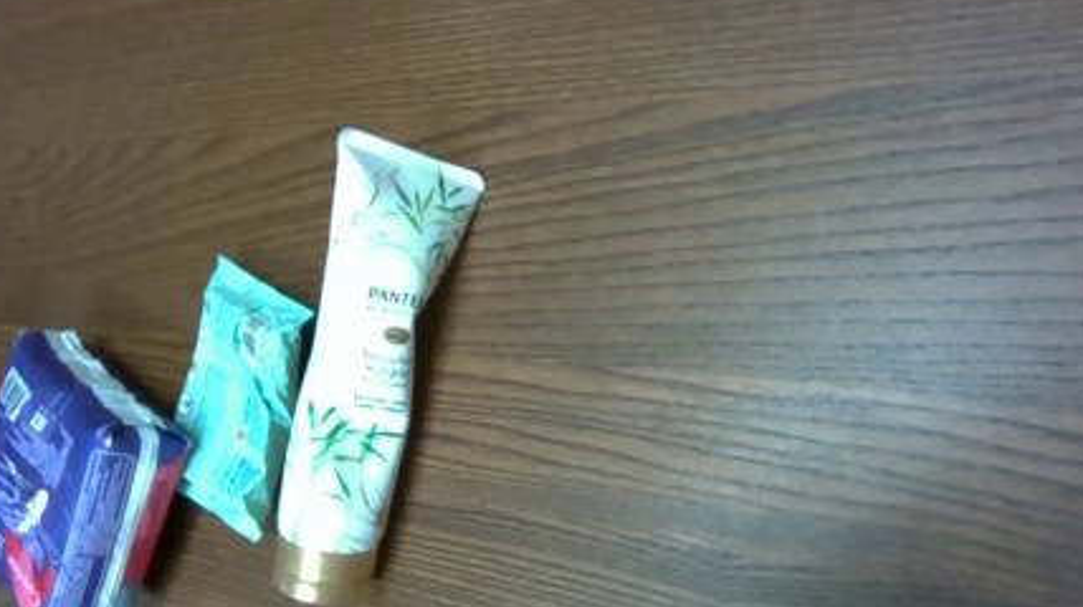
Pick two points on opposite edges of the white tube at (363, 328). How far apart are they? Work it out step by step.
Physical span ~ 21.1 cm
Edges: (287, 594), (413, 154)
Span in the image = sqrt((413 - 287)**2 + (594 - 154)**2) = 458 px
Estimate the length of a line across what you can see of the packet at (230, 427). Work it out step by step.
Physical span ~ 12.4 cm
Edges: (212, 513), (262, 283)
Span in the image = sqrt((262 - 212)**2 + (513 - 283)**2) = 235 px
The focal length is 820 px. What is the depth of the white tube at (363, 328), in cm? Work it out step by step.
Distance from the camera = focal length * physical span / span in the image = 820 * 21.1 / 458 = 37.8 cm
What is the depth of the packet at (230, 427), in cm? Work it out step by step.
Distance from the camera = focal length * physical span / span in the image = 820 * 12.4 / 235 = 43.3 cm
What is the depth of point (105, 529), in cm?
41.6
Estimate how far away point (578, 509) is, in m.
0.37
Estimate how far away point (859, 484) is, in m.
0.32
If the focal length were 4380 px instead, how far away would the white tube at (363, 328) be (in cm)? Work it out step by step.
Distance from the camera = focal length * physical span / span in the image = 4380 * 21.1 / 458 = 201.8 cm
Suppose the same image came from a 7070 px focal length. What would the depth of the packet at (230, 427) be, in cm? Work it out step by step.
Distance from the camera = focal length * physical span / span in the image = 7070 * 12.4 / 235 = 373.1 cm
